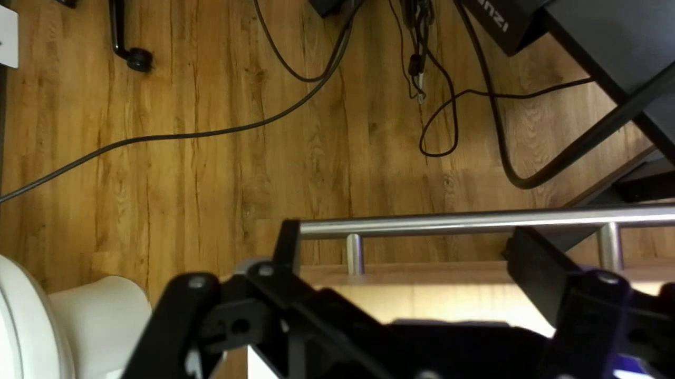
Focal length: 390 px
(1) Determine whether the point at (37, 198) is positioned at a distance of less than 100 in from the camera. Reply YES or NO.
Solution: YES.
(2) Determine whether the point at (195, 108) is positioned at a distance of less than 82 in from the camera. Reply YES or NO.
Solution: YES.
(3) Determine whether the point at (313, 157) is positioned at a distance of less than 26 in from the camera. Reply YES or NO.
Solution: NO.
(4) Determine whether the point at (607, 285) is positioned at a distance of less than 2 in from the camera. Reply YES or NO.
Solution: NO.
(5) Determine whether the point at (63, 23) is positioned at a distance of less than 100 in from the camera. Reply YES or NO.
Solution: YES.
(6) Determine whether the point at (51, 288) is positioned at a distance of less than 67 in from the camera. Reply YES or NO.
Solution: YES.
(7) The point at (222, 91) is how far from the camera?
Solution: Estimated at 44.5 in.
